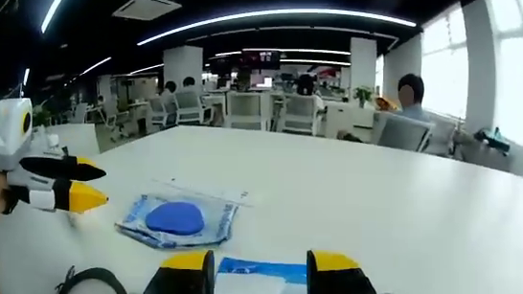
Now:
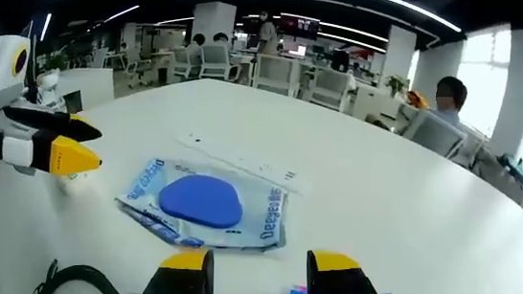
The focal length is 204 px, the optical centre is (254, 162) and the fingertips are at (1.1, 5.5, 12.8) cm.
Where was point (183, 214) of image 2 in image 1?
[163, 228]
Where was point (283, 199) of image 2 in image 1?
[234, 210]
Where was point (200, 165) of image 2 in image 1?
[174, 195]
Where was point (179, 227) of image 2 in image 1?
[160, 236]
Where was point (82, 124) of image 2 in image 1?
[89, 166]
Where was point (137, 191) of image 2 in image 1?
[130, 217]
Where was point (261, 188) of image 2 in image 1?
[219, 205]
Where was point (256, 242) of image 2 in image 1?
[213, 240]
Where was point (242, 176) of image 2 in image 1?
[205, 199]
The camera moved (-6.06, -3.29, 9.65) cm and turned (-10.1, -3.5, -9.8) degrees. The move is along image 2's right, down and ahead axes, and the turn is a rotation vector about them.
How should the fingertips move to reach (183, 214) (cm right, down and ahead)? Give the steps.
Match in image 1: (163, 228)
Lens distortion: too large to triangulate
Depth by eye ≈ 22.9 cm
Right of the camera ≈ -8.5 cm
Down from the camera ≈ 6.2 cm
From the fingertips = (right, down, depth) - fingertips = (-8.5, 6.2, 22.9) - (1.1, 5.5, 12.8) = (-9.6, 0.7, 10.1) cm
Between the fingers? no
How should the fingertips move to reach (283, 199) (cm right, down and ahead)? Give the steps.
Match in image 1: (234, 210)
Lens distortion: small
With the camera's turn undone = (234, 210) rotated by (10.1, 3.5, 9.8) degrees = (242, 170)
Parallax in x = 242 - 283 = -41 px
Pixels from centre = 242 - 254 = -12 px
Depth = (focal length · move right - pixels from centre · move ahead) / parallax = (204 · (-6.06) - (-12) · 9.65) / (-41) = (-1236.24 - (-115.8)) / (-41) = -1120.44 / (-41) = 27.3 cm
Right of the camera = (x - centre x) · depth / focal length = (283 - 254) · 27.3 / 204 = 3.9 cm
Down from the camera = (y - centre y) · depth / focal length = (199 - 162) · 27.3 / 204 = 5.0 cm
From the fingertips = (right, down, depth) - fingertips = (3.9, 5.0, 27.3) - (1.1, 5.5, 12.8) = (2.8, -0.5, 14.5) cm
Between the fingers? no
